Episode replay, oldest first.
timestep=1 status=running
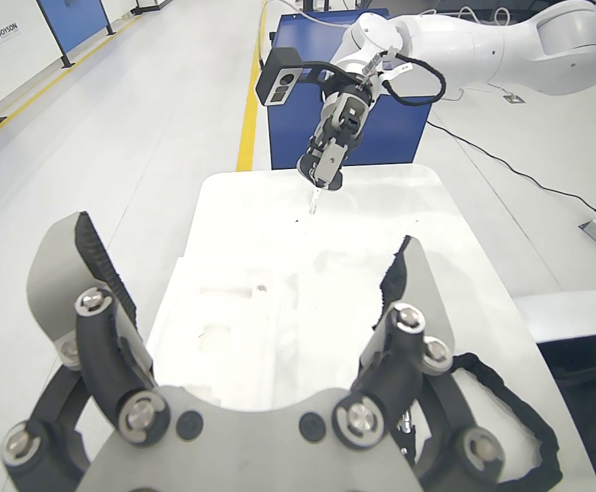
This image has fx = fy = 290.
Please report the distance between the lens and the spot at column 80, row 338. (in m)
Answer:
Roughly 0.07 metres from the viewpoint.
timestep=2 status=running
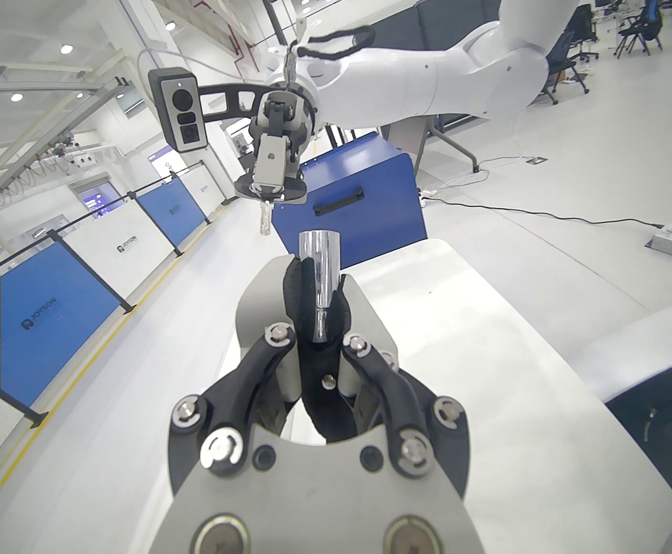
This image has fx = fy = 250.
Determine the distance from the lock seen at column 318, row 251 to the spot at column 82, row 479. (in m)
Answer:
Straight line: 2.04 metres.
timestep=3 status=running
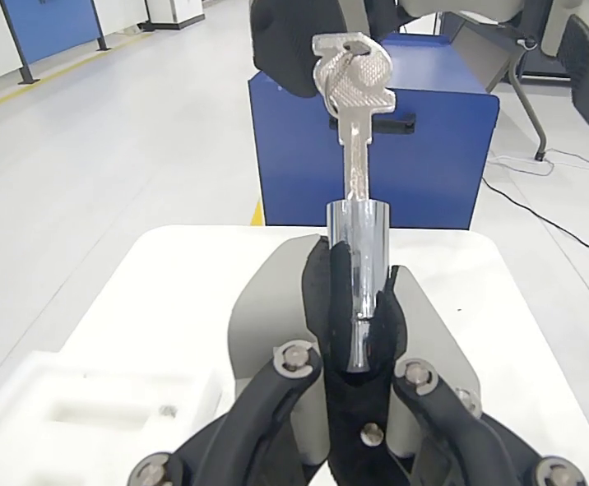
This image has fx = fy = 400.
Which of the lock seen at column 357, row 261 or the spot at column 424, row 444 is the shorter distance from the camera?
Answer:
The spot at column 424, row 444, by the look of it.
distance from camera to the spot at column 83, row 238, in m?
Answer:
Around 1.78 metres.
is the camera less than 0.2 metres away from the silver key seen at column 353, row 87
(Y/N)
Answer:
Y
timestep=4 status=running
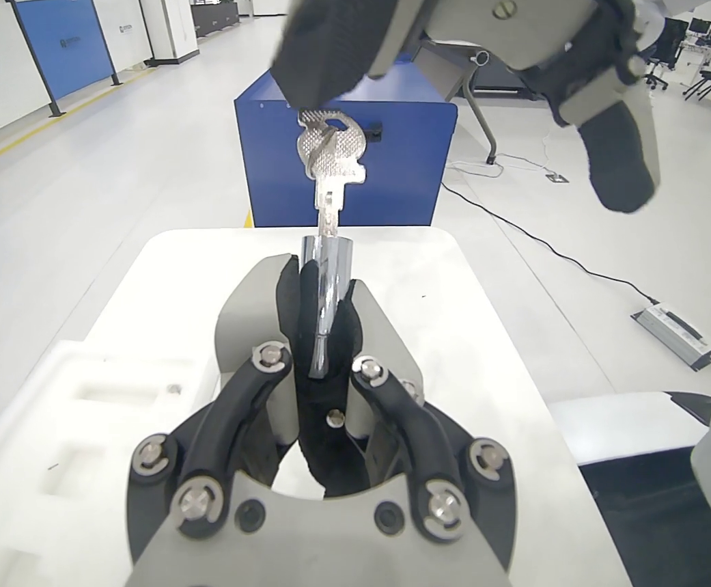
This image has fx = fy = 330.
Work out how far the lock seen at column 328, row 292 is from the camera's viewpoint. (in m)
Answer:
That's 0.11 metres.
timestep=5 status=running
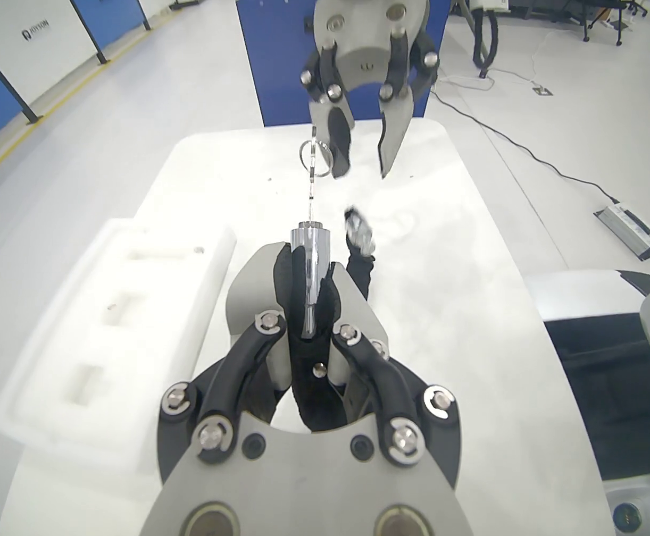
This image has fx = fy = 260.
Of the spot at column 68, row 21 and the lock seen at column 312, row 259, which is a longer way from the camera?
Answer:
The more distant is the spot at column 68, row 21.
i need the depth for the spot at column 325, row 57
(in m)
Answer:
Around 0.16 metres.
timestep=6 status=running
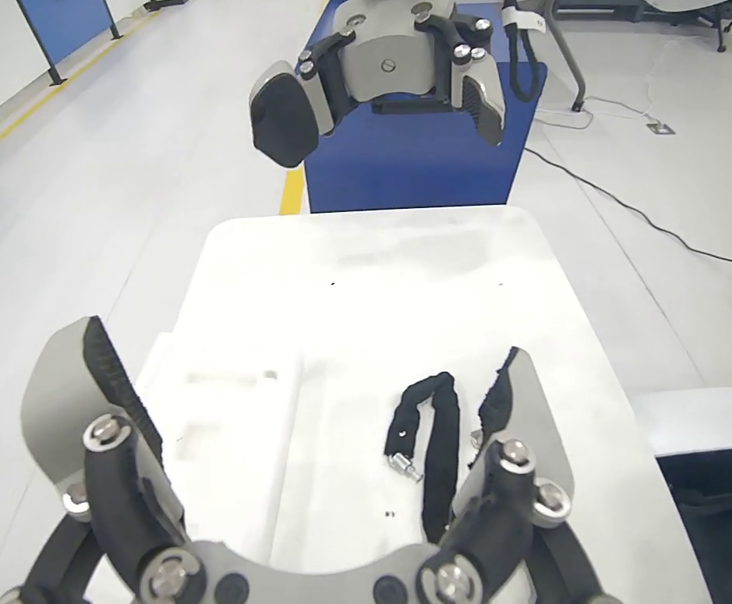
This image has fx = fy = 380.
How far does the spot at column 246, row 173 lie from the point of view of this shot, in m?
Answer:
Approximately 1.97 metres.
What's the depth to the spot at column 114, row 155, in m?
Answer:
Roughly 2.15 metres from the viewpoint.
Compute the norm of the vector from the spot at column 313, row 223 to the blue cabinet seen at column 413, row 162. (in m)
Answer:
roughly 0.22 metres
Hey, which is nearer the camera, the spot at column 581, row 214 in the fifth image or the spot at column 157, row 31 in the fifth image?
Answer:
The nearer one is the spot at column 581, row 214 in the fifth image.
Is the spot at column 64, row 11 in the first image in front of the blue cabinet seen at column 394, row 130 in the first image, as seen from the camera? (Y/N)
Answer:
N
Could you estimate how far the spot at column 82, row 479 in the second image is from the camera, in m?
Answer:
1.22 metres, roughly.
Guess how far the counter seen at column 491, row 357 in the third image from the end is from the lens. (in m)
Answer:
It's 0.45 metres away.
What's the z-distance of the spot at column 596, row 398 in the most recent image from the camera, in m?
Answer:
The spot at column 596, row 398 in the most recent image sits about 0.47 metres away.
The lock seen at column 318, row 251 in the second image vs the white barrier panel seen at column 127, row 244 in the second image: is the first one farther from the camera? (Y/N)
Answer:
N
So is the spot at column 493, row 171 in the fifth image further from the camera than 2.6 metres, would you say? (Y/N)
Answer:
N
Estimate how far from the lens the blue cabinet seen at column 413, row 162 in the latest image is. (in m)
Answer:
Its depth is about 0.73 metres.
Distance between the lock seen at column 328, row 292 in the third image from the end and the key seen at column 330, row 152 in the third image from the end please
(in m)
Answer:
About 0.06 metres.
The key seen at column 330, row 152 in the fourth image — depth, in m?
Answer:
It's about 0.13 metres away.
